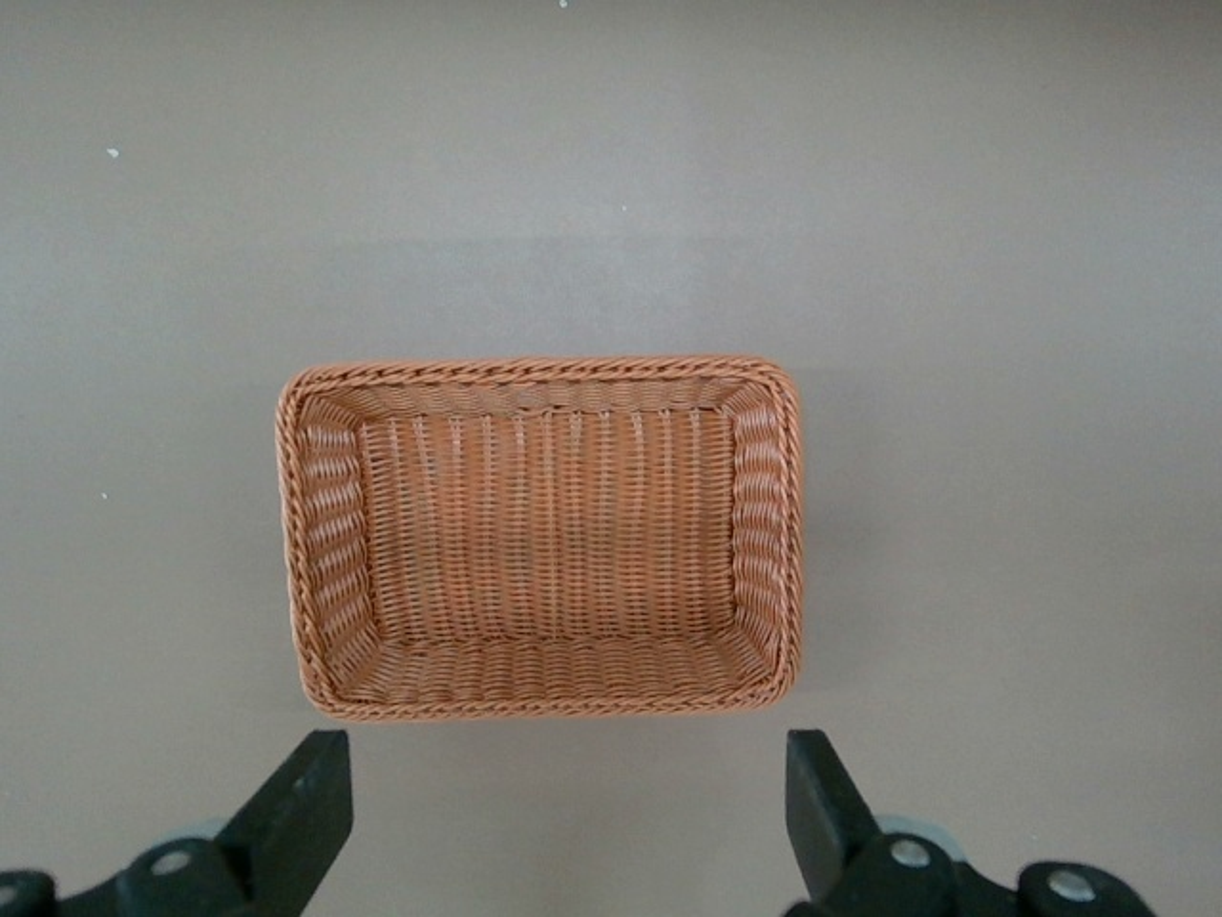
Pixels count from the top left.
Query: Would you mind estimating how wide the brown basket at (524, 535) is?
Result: Roughly 9.4 inches
